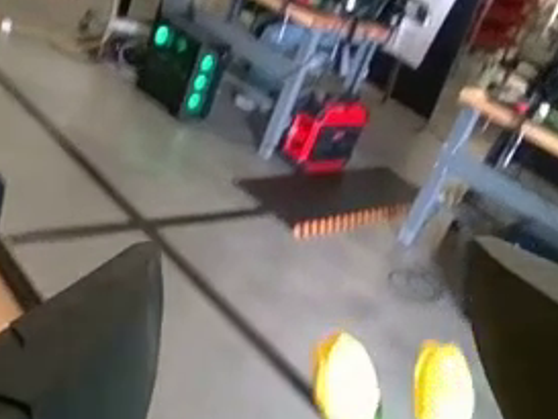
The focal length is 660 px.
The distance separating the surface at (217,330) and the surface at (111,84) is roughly 210 cm.
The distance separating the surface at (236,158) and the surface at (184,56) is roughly 69 cm.
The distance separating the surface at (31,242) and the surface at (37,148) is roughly 74 cm.
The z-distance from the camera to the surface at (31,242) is 227 cm.
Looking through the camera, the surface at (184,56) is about 371 cm away.
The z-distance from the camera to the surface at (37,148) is 286 cm.
